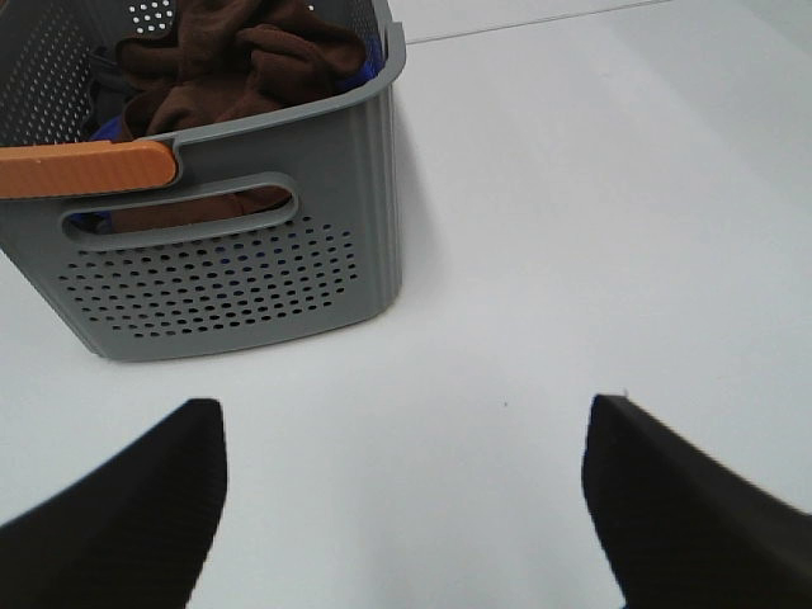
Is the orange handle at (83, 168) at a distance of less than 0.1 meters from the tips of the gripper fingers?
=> No.
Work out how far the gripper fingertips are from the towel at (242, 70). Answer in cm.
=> 39.8 centimeters.
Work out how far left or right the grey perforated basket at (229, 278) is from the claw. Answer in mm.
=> 100 millimeters to the left.
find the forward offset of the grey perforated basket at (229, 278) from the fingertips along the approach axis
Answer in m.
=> 0.246 meters.
